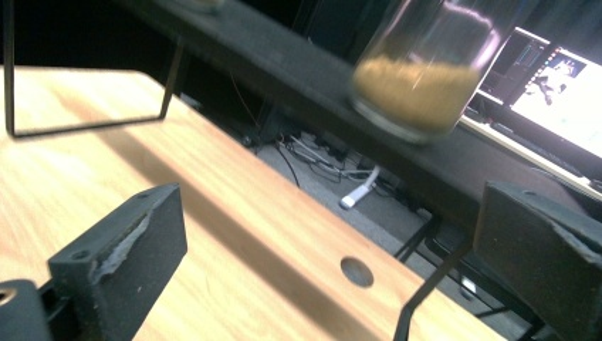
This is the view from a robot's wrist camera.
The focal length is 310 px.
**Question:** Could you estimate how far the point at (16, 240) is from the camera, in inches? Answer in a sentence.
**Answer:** From the viewpoint of this photo, the point at (16, 240) is 10.9in away.

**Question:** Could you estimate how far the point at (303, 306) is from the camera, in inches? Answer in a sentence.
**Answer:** From the viewpoint of this photo, the point at (303, 306) is 14.3in away.

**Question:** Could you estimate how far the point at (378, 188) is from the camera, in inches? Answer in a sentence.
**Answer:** From the viewpoint of this photo, the point at (378, 188) is 91.6in away.

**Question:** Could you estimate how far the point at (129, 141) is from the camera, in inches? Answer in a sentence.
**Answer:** From the viewpoint of this photo, the point at (129, 141) is 18.0in away.

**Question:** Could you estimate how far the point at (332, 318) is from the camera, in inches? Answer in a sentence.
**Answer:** From the viewpoint of this photo, the point at (332, 318) is 14.4in away.

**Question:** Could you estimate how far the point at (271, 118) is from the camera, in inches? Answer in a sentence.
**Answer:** From the viewpoint of this photo, the point at (271, 118) is 78.9in away.

